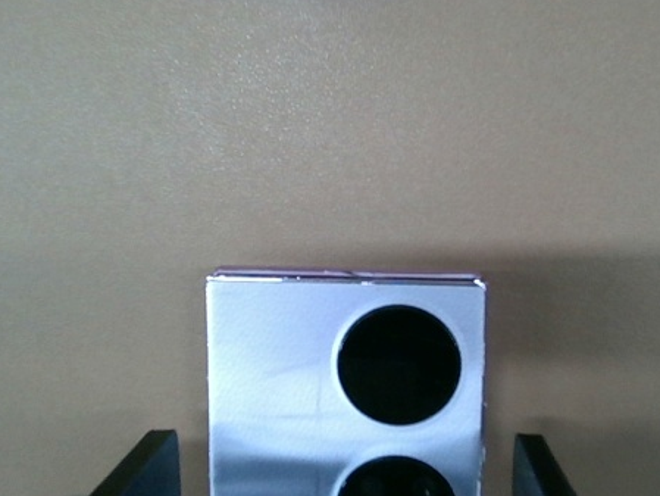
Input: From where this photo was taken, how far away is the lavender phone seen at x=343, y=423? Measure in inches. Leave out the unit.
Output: 5.9
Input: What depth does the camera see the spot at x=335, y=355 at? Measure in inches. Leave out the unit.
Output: 5.9
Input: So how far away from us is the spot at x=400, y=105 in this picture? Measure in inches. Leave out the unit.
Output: 6.3
